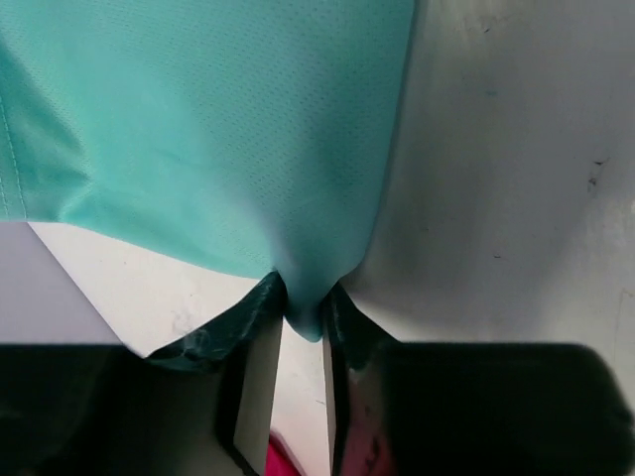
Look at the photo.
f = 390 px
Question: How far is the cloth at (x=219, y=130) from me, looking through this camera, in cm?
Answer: 11.4 cm from the camera.

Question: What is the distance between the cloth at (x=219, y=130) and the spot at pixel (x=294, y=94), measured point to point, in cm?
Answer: 3.0 cm or so.

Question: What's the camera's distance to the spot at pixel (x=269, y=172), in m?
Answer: Depth: 0.112 m.

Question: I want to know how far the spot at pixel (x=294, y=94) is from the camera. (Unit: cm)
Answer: The camera is 9.5 cm from the spot at pixel (x=294, y=94).

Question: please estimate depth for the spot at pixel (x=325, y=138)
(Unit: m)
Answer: Roughly 0.098 m.

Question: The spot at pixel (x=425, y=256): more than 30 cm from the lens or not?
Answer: No

